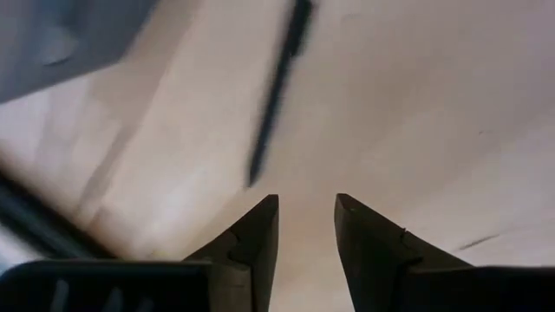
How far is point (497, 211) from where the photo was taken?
17.7cm

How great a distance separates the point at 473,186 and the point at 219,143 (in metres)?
0.17

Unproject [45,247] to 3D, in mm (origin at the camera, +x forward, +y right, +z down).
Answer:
(319, -269, 102)

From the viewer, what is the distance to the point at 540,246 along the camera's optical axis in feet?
0.59

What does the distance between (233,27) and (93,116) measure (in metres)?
0.15

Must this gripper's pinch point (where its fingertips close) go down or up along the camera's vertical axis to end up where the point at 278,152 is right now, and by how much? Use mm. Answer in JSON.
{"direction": "up", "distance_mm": 23}

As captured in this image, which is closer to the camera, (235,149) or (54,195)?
(235,149)

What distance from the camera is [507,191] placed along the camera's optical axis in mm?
170

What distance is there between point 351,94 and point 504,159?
0.10m

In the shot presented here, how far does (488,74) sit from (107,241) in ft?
1.21

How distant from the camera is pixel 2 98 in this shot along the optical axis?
13.8 centimetres

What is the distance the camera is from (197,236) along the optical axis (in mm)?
265

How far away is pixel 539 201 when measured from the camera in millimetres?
167

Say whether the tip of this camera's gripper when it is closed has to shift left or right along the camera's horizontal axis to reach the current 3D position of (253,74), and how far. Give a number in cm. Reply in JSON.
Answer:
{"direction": "left", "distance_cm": 2.7}

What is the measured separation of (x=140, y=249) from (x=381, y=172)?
26.0cm

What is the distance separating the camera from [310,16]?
15.9cm

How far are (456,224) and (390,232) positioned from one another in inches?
5.93

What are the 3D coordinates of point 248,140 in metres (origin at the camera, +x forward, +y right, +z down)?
(0.205, -0.023, -0.013)

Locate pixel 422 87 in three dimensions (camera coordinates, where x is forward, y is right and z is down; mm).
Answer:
(158, 81, -41)

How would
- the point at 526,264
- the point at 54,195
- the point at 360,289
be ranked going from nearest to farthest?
the point at 360,289
the point at 526,264
the point at 54,195

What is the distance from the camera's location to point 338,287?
0.798ft

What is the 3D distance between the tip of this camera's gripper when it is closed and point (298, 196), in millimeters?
105

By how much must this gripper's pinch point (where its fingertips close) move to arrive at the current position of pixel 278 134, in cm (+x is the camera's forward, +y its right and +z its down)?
(8.7, -1.1, -3.6)

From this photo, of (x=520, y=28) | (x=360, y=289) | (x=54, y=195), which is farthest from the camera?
(x=54, y=195)

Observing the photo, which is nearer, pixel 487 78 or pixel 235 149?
pixel 487 78

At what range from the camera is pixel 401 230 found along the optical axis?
7.2 centimetres

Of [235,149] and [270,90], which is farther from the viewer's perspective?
[235,149]
